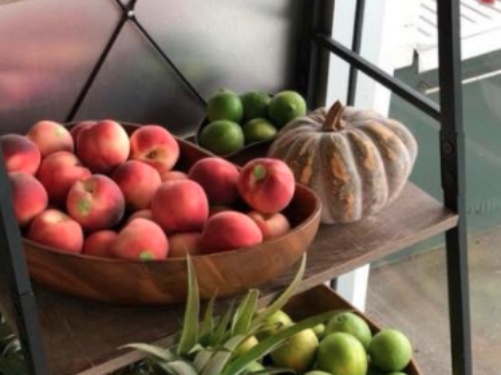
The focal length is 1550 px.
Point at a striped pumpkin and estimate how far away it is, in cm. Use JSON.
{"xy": [347, 160], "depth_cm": 180.3}
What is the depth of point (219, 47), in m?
2.017
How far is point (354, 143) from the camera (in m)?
1.808
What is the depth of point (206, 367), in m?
1.764
